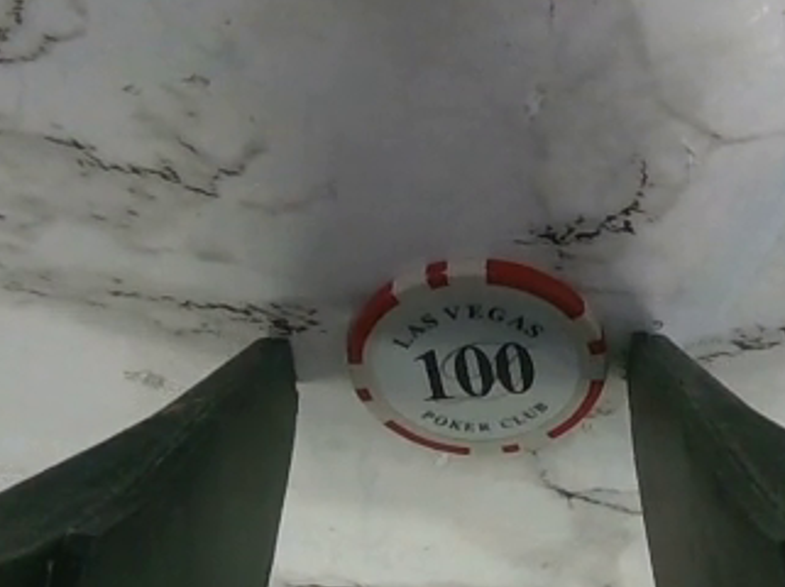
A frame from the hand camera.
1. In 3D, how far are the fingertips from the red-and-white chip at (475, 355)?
0.002 metres.
